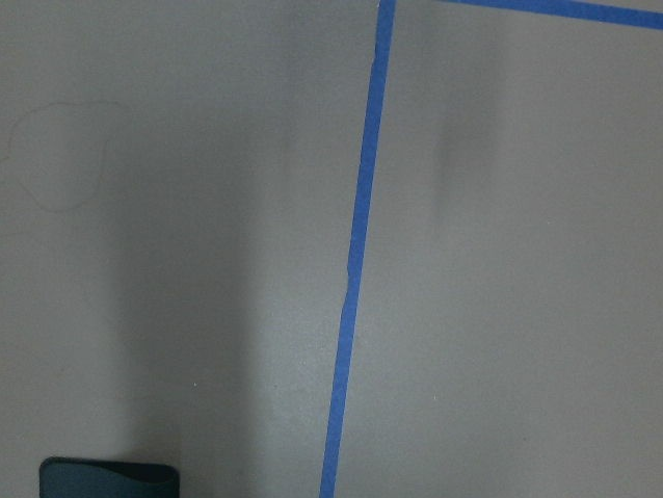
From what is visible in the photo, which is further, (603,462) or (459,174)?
(603,462)

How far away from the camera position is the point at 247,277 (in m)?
0.317

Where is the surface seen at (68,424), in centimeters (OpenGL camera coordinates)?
(-18.2, -12.1, -33.1)

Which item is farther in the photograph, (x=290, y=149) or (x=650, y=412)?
(x=650, y=412)

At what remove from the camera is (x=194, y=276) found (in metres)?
0.317

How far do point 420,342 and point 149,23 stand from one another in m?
0.267

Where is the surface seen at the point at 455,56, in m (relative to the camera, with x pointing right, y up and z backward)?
(0.078, 0.120, -0.299)

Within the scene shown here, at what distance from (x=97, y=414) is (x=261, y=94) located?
243 mm

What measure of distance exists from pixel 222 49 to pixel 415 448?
0.294 metres

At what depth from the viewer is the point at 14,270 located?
12.39 inches

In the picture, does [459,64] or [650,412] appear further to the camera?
[650,412]

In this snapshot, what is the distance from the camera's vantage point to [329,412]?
331 mm

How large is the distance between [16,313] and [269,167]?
19.6cm

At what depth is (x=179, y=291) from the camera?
0.318 metres

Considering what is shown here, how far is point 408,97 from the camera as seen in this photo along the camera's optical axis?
0.990 ft

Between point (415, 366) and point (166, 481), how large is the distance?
18.5cm

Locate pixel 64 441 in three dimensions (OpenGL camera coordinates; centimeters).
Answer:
(-18.5, -13.4, -33.2)

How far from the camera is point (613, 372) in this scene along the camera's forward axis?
1.081ft

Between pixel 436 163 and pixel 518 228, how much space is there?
0.226ft

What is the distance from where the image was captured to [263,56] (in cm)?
29.7

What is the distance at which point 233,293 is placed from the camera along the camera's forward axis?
0.319 meters
